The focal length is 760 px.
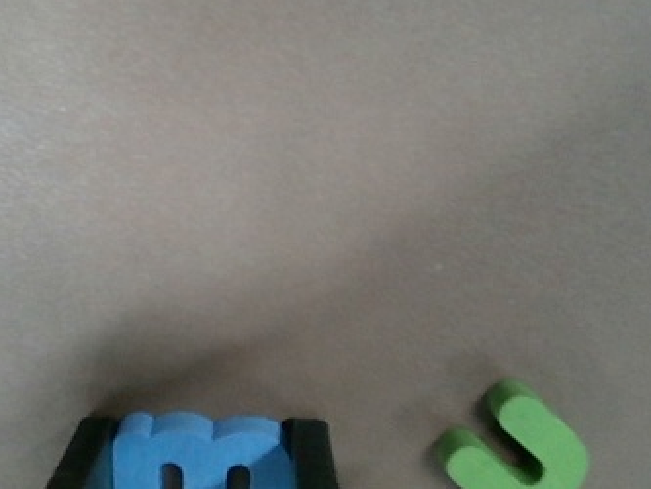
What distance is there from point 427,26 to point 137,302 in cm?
7.7

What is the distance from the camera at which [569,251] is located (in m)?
0.15

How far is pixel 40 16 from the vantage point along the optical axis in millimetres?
133

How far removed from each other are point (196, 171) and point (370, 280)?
4.0cm

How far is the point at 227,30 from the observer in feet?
0.45

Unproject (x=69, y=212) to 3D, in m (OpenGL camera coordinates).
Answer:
(-0.050, 0.006, -0.143)

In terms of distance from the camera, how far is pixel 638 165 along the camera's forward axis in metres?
0.15

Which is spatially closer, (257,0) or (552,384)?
(257,0)

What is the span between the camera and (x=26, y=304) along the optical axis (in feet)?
0.48

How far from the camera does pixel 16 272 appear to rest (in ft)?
0.47

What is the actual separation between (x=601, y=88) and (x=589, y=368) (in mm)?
56

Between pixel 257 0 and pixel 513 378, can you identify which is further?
pixel 513 378

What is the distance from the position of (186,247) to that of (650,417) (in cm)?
10.1

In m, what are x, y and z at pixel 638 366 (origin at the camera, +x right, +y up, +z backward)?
(0.063, -0.024, -0.161)

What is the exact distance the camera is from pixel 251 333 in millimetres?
152

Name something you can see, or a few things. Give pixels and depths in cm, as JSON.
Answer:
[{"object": "green letter", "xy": [560, 466], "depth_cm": 15.6}]

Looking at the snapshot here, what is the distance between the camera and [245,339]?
15.2 centimetres
